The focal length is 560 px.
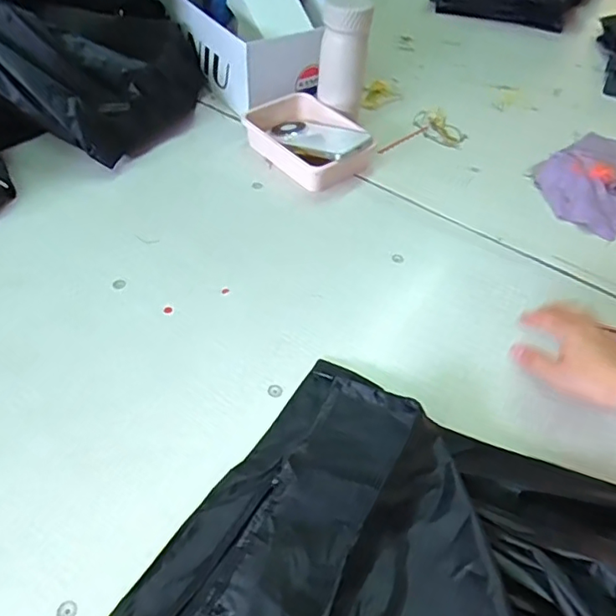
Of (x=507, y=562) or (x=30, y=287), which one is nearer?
(x=507, y=562)

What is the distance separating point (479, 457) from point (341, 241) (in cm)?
31.1

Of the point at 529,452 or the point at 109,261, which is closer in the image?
the point at 529,452

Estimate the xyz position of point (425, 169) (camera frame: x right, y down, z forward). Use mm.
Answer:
(170, -201, 810)

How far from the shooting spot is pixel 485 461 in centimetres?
48.9

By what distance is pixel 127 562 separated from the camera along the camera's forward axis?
433mm

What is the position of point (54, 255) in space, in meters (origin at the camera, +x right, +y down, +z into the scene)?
(-0.292, -0.060, 0.645)

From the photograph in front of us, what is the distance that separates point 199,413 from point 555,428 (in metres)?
0.337

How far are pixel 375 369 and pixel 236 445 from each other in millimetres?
159

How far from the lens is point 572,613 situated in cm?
38.4

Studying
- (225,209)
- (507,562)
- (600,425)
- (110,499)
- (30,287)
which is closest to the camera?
(507,562)

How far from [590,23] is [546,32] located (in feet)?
0.434

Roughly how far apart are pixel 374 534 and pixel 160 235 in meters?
0.426

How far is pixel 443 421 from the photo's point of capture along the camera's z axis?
1.703ft

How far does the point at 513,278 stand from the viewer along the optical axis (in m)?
0.665

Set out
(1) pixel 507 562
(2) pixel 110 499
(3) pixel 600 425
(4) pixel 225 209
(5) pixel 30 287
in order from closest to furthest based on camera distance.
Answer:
(1) pixel 507 562 → (2) pixel 110 499 → (3) pixel 600 425 → (5) pixel 30 287 → (4) pixel 225 209

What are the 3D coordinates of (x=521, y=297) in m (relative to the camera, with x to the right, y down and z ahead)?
(0.245, -0.012, 0.643)

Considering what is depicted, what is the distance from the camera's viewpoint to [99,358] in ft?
1.831

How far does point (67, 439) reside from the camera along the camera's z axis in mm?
498

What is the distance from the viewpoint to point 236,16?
3.091 ft

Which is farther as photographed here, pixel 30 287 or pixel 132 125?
pixel 132 125

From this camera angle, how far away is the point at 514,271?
67.1 cm

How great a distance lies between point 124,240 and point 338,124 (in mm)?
351
